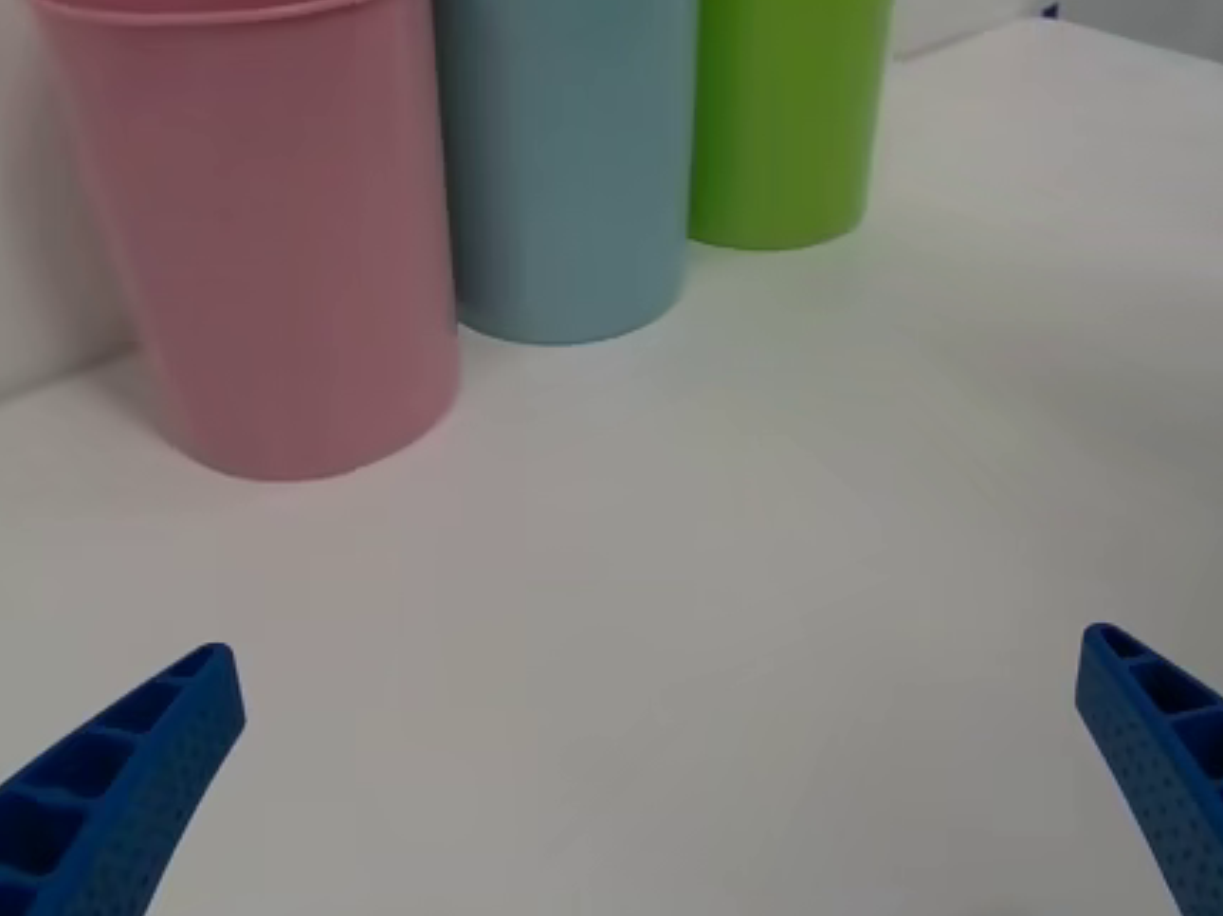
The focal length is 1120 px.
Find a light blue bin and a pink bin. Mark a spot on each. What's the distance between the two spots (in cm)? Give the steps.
Light blue bin: pixel (567, 41), depth ≈ 53.0 cm
Pink bin: pixel (263, 149), depth ≈ 43.7 cm
Difference in the image plane ≈ 13.0 cm
Depth difference = 53.0 - 43.7 = 9.3 cm
Straight-line distance = √(difference in the image plane² + depth difference²) = √(13.0² + 9.3²) = 16.0 cm
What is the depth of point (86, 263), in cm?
58.3
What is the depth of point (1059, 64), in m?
1.022
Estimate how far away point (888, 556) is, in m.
0.497
